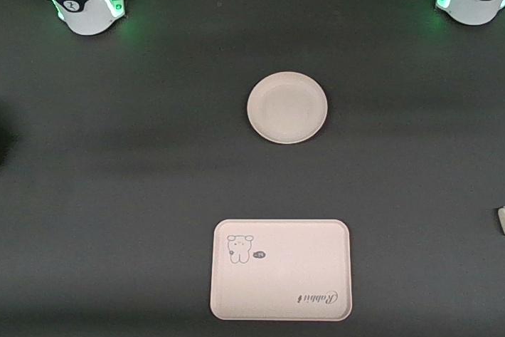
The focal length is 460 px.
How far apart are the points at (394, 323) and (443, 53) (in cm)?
68.3
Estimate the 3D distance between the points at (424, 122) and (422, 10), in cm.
33.3
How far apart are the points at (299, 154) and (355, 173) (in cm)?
14.1
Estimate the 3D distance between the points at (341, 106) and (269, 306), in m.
0.511
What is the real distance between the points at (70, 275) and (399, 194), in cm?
76.7
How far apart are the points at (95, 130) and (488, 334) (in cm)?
101.5
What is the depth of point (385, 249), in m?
1.033
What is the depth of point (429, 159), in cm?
109.9
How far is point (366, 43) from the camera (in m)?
1.222
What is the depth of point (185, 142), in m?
1.146
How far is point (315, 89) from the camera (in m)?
1.162
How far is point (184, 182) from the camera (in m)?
1.110
